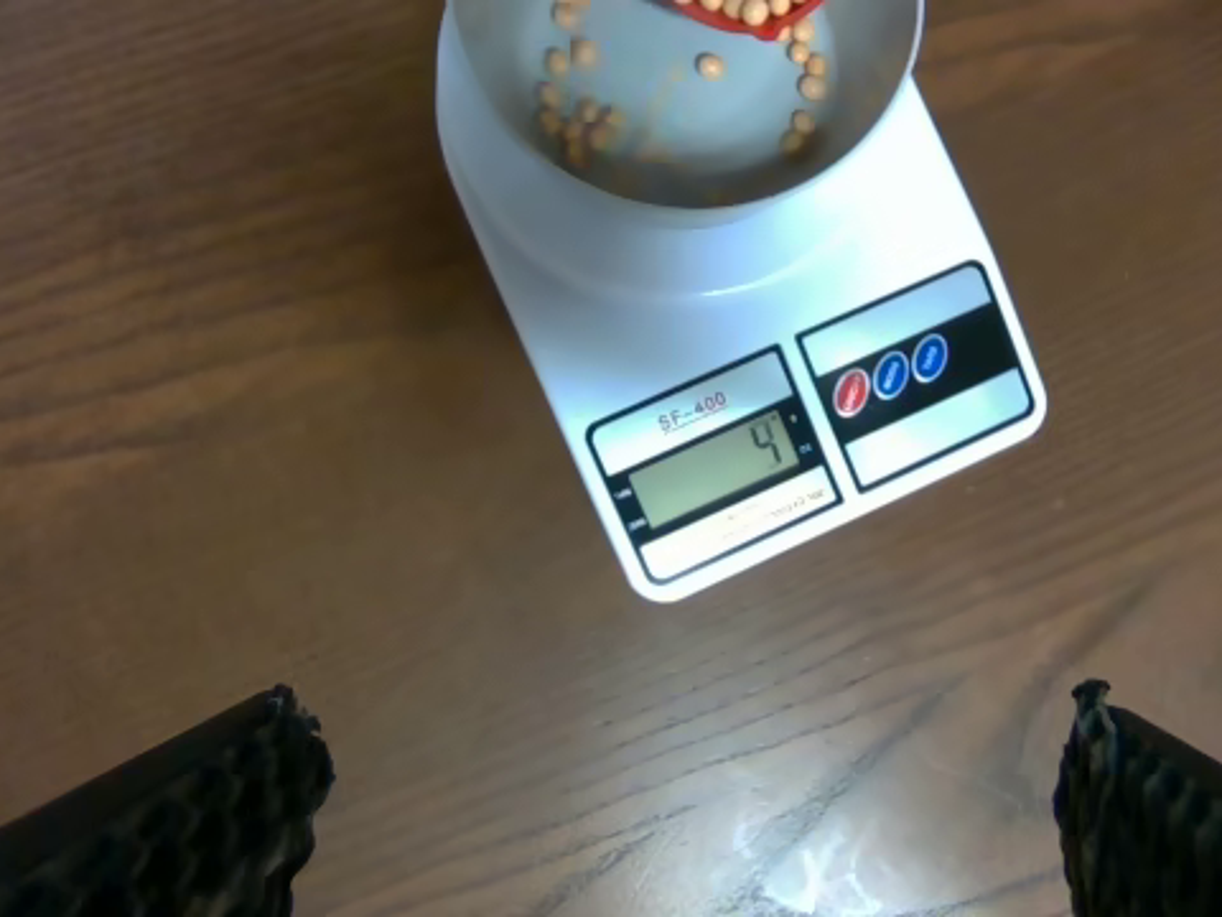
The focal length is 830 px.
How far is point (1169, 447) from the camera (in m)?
0.295
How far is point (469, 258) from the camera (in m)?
0.279
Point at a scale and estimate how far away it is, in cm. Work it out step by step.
Pixel: (780, 355)
Opposite edges: (514, 325), (938, 138)
Apparent span = √((938 − 514)² + (325 − 138)²) = 463 px
Real span ≈ 15.1 cm
Depth = focal length × real span / apparent span = 830 × 15.1 / 463 = 27.1 cm
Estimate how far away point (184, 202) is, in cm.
27.2
